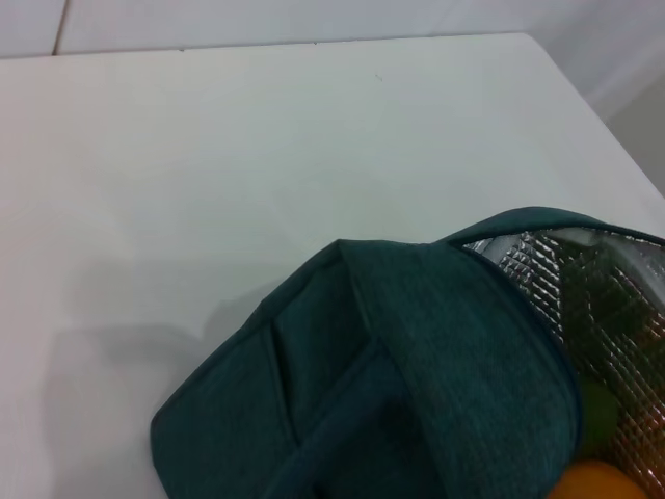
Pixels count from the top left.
1. Give me the range from the camera to the spot at pixel [169, 212]. Roughly is fine.
approximately 368 millimeters
2. What's the distance from my viewpoint to the spot at pixel [145, 94]? Roughly is fine.
approximately 406 millimeters
3. distance camera the spot at pixel [38, 33]
Roughly is fine.
approximately 362 millimeters
4. Which one is more distant from the lens: the spot at pixel [451, 148] or the spot at pixel [642, 24]?
the spot at pixel [642, 24]
5. Of the spot at pixel [500, 73] and the spot at pixel [148, 140], which sits deeper in the scene?
the spot at pixel [500, 73]
